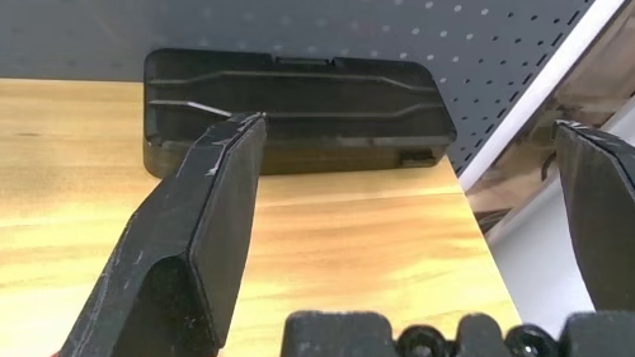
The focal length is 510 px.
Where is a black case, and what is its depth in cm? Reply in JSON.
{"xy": [295, 113], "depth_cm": 30.9}
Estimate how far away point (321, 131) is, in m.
0.307
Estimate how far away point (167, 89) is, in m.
0.291
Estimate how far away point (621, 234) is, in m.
0.092
